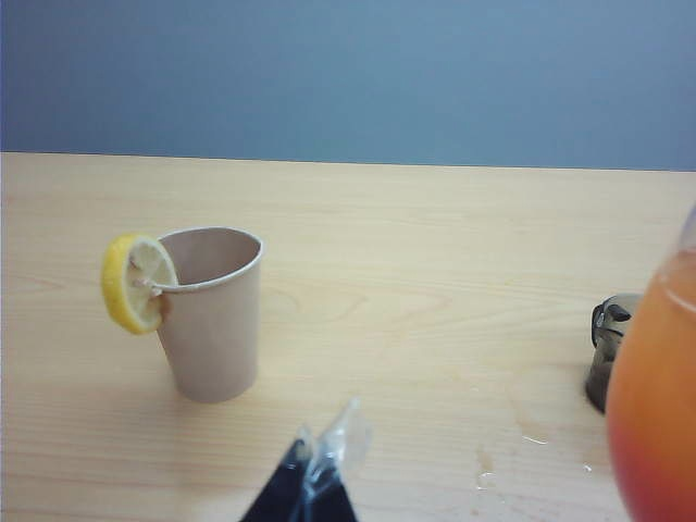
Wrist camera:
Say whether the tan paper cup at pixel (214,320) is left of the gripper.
Yep.
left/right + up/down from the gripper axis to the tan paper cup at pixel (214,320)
Aligning the claw with the tan paper cup at pixel (214,320) in the gripper's own frame takes 7.3 cm left and 8.5 cm down.
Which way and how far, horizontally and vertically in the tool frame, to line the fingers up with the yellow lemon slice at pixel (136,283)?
Move the gripper 10.4 cm left and 5.2 cm down.
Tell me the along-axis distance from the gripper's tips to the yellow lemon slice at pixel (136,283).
14.9 cm from the fingertips.
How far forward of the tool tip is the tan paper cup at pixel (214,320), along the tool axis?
16.3 cm ahead.
